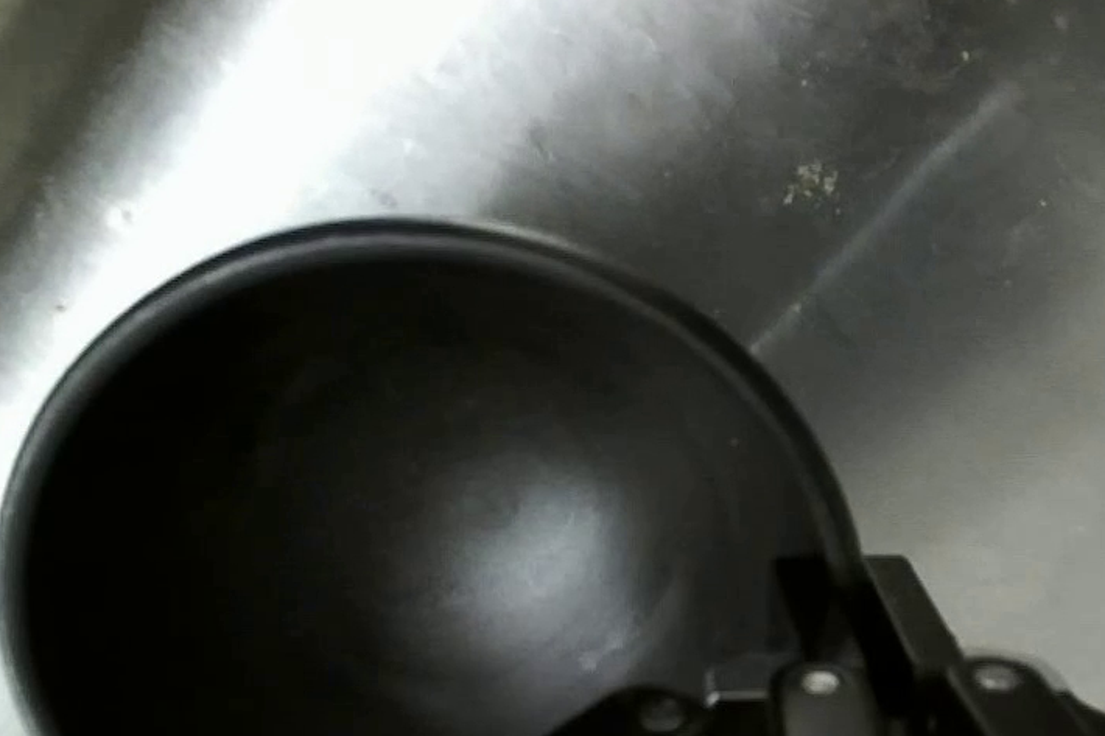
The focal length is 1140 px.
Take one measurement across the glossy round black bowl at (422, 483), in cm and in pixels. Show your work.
Actual span ≈ 11.8 cm
Opposite edges: (21, 701), (724, 334)
Span in pixels = √((724 − 21)² + (701 − 334)²) = 793 px
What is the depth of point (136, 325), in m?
0.156
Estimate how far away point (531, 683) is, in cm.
21.7
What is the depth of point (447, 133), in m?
0.228
